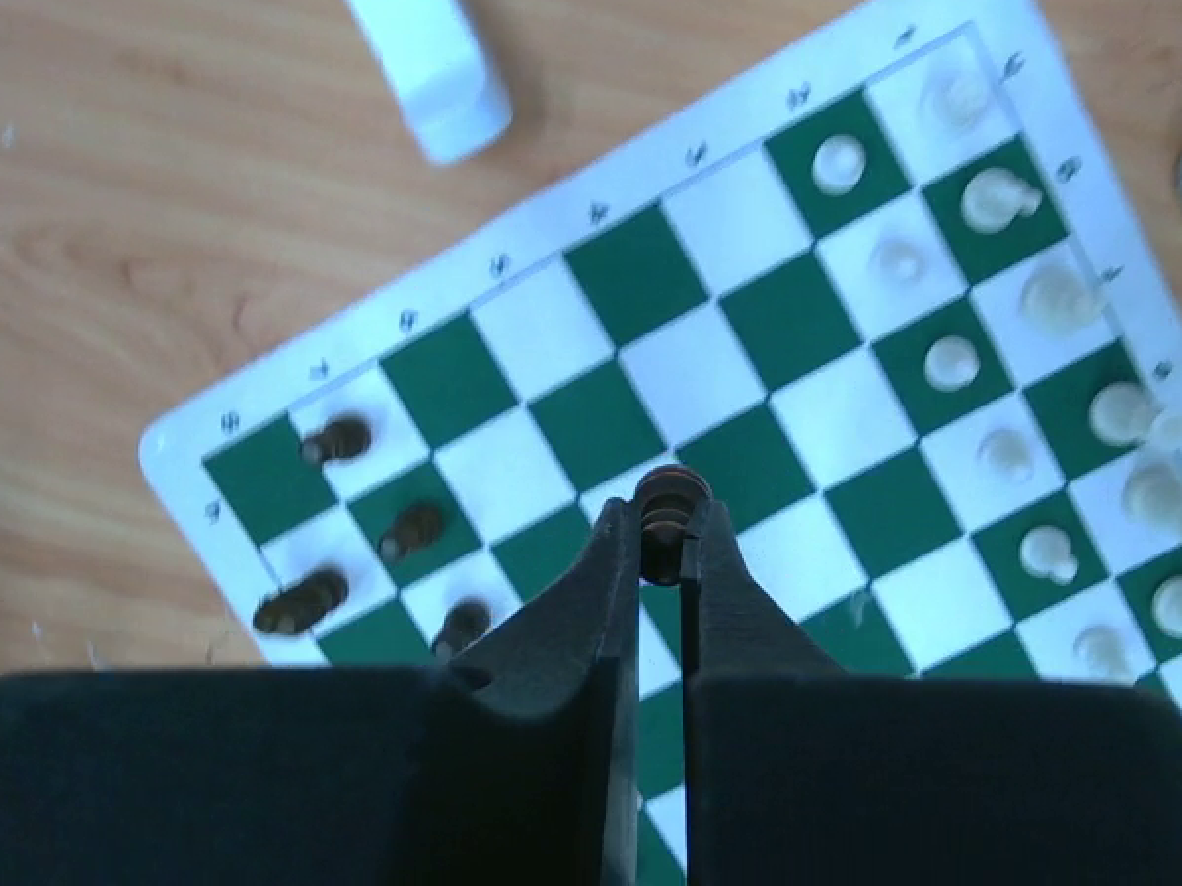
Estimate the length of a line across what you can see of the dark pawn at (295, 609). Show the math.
Real size ≈ 3.4 cm
Edges: (258, 631), (346, 581)
Size in the image = sqrt((346 - 258)^2 + (631 - 581)^2) = 101 px
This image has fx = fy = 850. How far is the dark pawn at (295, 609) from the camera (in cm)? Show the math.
Depth = focal length * real size / size in the image = 850 * 3.4 / 101 = 28.6 cm
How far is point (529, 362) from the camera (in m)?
0.287
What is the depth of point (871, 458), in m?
0.288
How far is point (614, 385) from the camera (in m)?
0.287
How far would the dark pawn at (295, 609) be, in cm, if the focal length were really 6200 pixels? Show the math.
Depth = focal length * real size / size in the image = 6200 * 3.4 / 101 = 208.7 cm
